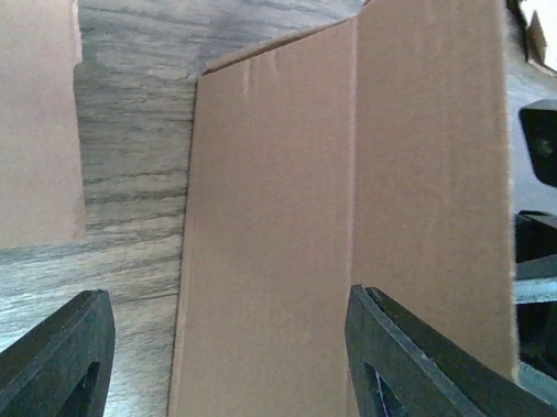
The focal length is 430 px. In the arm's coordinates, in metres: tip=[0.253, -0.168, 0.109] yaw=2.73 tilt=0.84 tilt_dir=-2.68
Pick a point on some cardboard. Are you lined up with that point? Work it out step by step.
Cardboard: pixel (349, 164)
Where the gripper would land, going straight down: (88, 277)
Error right in the image ≈ 0.048 m
Error up in the image ≈ 0.038 m
Image right, in the arm's axes = (cos(yaw), sin(yaw)) = (cos(2.73), sin(2.73)) = (-0.916, 0.400)
Image up, in the arm's axes = (-sin(yaw), cos(yaw)) = (-0.400, -0.916)
Move = error right × image right + error up × image up = 0.048 × (-0.916, 0.400) + 0.038 × (-0.400, -0.916) = (-0.059, -0.016) m
Goal = tip + move = (0.253, -0.168) + (-0.059, -0.016) = (0.194, -0.184) m
Distance to move = √((-0.059)² + (-0.016)²) = 0.061 m
Lined up (within 0.02 m)? 0.061 ≥ 0.02, so no
